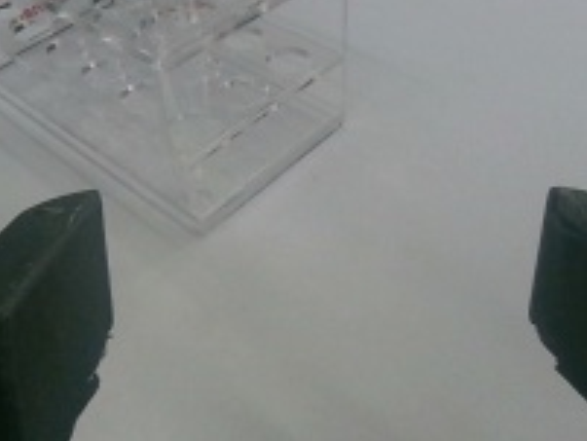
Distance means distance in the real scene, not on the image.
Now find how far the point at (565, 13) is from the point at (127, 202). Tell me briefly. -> Somewhere around 22.5 centimeters.
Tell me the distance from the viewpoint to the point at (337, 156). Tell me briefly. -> The camera is 24.7 centimeters from the point at (337, 156).
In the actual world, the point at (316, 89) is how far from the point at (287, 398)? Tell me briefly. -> Best guess: 14.1 centimeters.
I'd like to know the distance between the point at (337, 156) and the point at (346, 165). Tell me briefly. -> Best guess: 0.6 centimeters.
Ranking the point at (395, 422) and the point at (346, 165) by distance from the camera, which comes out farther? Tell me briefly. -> The point at (346, 165) is the farther one.
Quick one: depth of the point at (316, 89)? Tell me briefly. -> That's 27.1 centimeters.
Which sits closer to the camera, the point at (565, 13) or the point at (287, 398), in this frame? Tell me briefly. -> The point at (287, 398) is in front.
